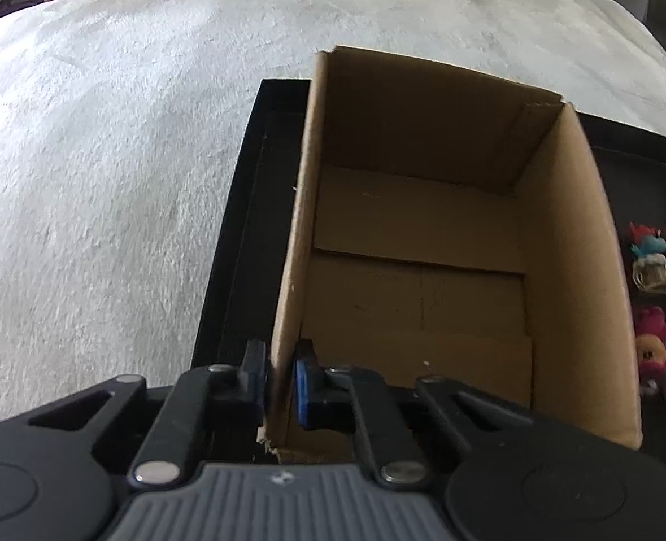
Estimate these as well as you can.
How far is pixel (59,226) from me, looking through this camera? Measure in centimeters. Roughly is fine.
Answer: 28 centimeters
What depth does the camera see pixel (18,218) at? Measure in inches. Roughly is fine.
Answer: 11 inches
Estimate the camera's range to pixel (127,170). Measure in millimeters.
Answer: 301 millimeters
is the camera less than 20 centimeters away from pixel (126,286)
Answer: no
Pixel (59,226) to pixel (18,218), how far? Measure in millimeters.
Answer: 52 millimeters
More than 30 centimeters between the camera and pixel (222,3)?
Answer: yes
